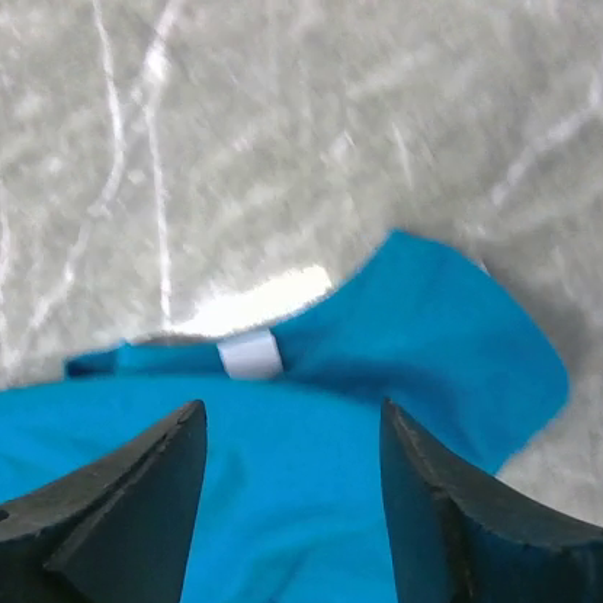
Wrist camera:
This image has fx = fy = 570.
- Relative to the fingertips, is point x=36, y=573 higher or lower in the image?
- Lower.
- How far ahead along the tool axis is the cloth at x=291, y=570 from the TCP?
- 1.6 centimetres.
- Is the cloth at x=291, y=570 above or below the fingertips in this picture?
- Below.
